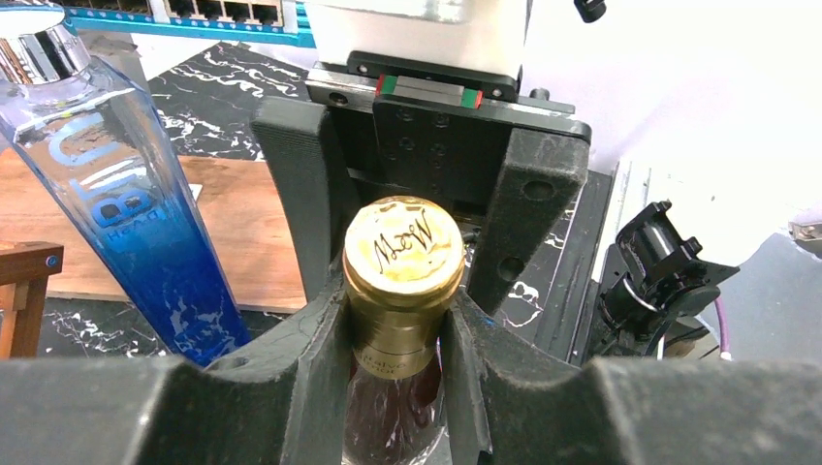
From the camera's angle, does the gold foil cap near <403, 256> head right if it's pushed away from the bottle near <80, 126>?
Yes
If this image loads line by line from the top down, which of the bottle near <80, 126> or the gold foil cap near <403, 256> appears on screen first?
The bottle
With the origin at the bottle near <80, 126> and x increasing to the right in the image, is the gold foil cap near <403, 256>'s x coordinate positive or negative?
Positive
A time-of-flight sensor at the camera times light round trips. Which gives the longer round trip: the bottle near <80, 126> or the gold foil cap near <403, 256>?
The bottle
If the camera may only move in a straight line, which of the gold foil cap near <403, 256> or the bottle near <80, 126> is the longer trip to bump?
The bottle
